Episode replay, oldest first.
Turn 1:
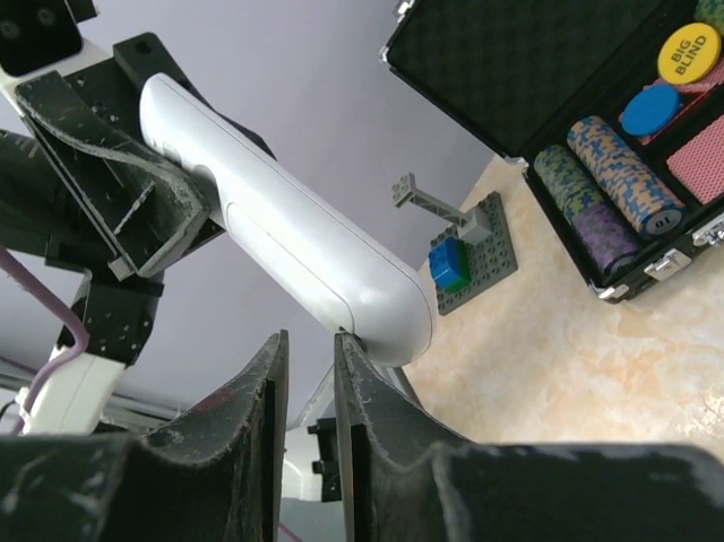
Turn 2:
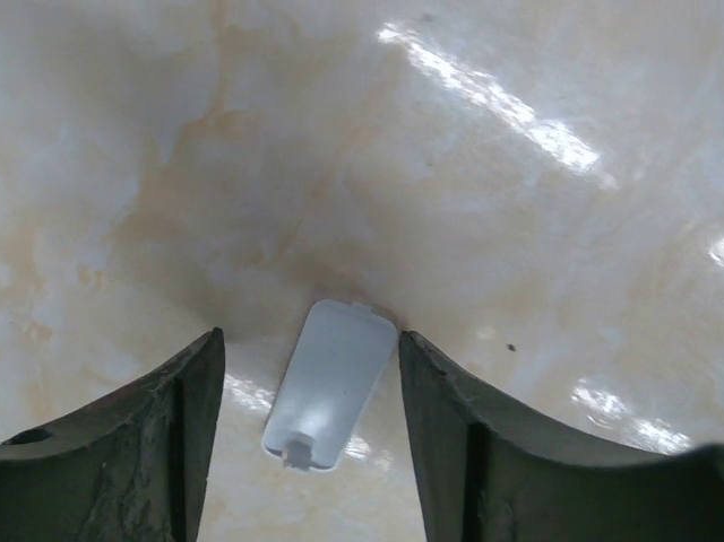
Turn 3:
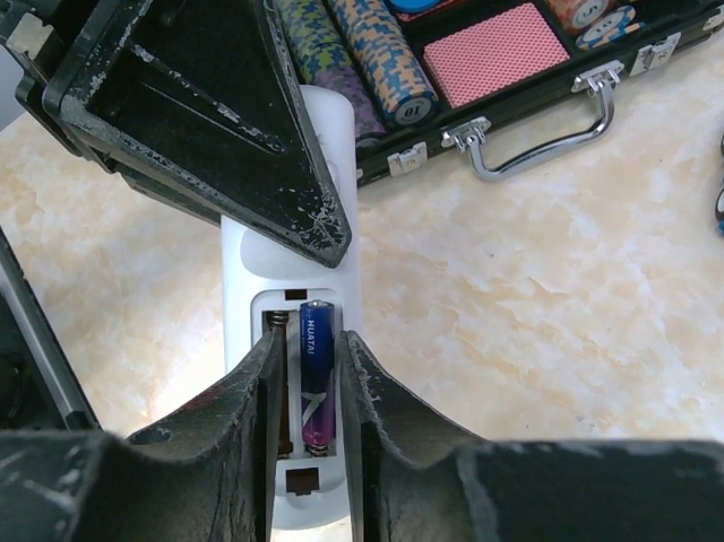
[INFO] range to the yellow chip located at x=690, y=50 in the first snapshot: 457 millimetres
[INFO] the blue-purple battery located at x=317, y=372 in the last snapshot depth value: 144 millimetres
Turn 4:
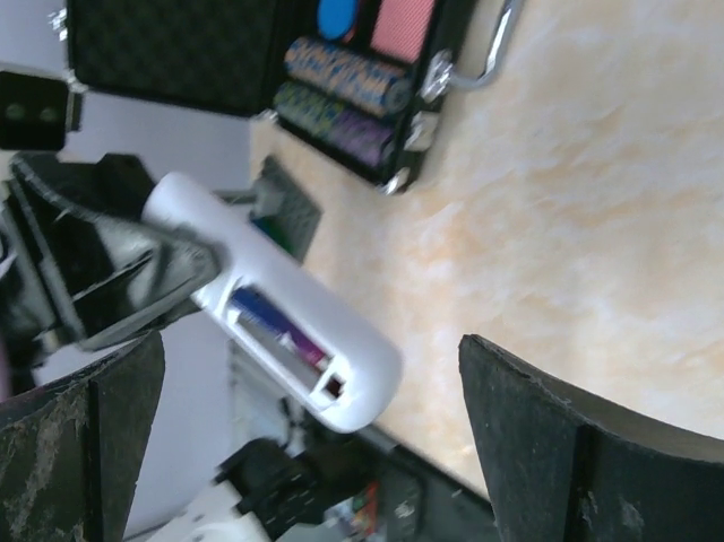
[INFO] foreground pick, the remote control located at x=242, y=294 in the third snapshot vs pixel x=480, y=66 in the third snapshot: The remote control located at x=242, y=294 in the third snapshot
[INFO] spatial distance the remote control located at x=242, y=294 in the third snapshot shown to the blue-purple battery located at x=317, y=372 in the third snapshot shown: 33 millimetres
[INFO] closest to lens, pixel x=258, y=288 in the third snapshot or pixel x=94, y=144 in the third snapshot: Pixel x=94, y=144 in the third snapshot
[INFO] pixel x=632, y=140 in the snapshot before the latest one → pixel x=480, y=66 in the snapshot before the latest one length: 119 millimetres
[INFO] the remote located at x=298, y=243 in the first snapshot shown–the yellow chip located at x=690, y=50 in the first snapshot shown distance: 478 millimetres
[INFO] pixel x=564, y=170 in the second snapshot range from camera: 135 millimetres
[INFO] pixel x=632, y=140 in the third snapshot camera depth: 358 millimetres
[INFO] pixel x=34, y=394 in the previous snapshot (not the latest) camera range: 352 millimetres
